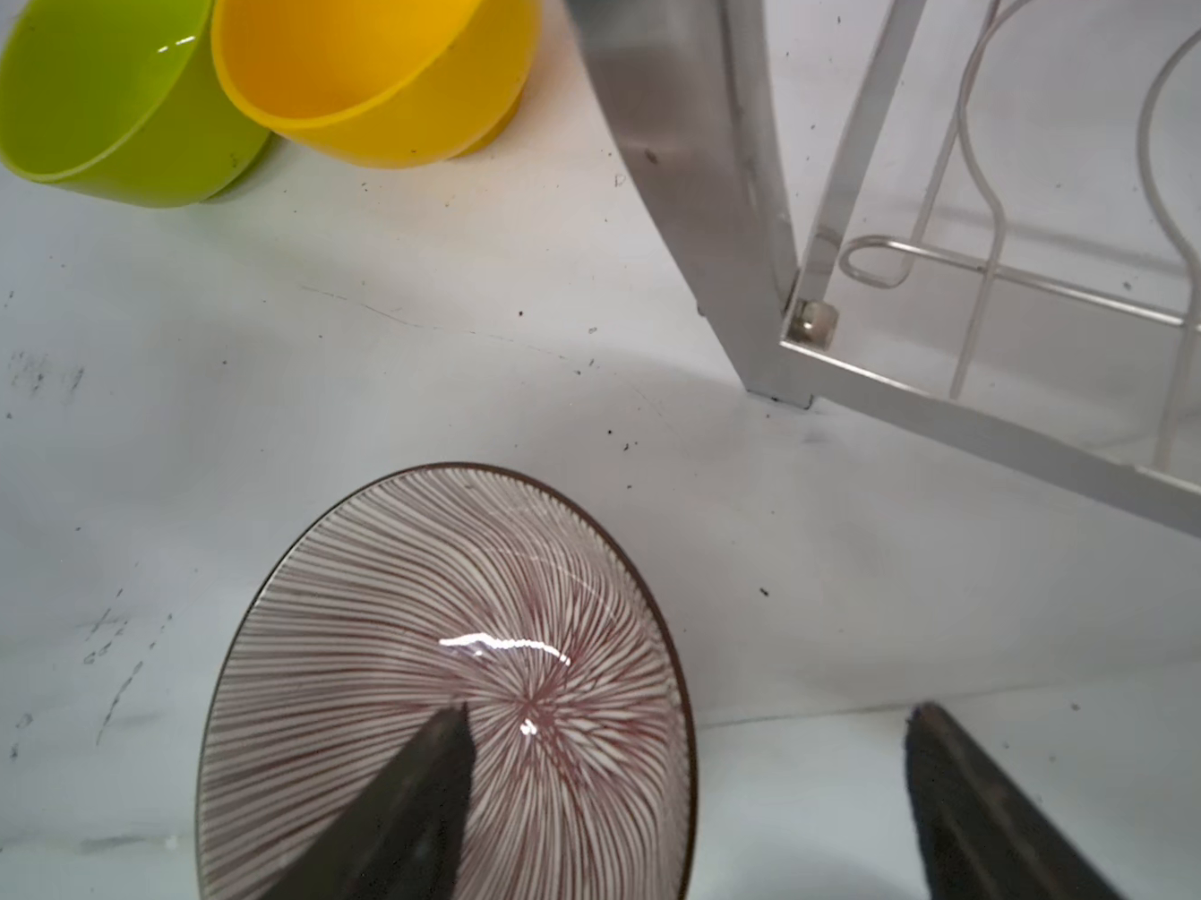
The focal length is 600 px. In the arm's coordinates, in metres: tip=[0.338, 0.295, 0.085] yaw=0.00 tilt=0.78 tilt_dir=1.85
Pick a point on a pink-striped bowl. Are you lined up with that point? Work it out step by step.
Pink-striped bowl: pixel (449, 681)
Spot straight below the gripper: (747, 675)
Offset right in the picture ≈ -0.084 m
Offset up in the picture ≈ -0.001 m
Picture right, in the arm's axes = (cos(yaw), sin(yaw)) = (cos(0.00), sin(0.00)) = (1.000, 0.000)
Picture up, in the arm's axes = (-sin(yaw), cos(yaw)) = (0.000, 1.000)
Move = offset right × picture right + offset up × picture up = -0.084 × (1.000, 0.000) + (-0.001) × (0.000, 1.000) = (-0.084, -0.001) m
Goal = tip + move = (0.338, 0.295) + (-0.084, -0.001) = (0.254, 0.294) m
Length of the move = √((-0.084)² + (-0.001)²) = 0.084 m
Lined up (within 0.02 m)? 0.084 ≥ 0.02, so no
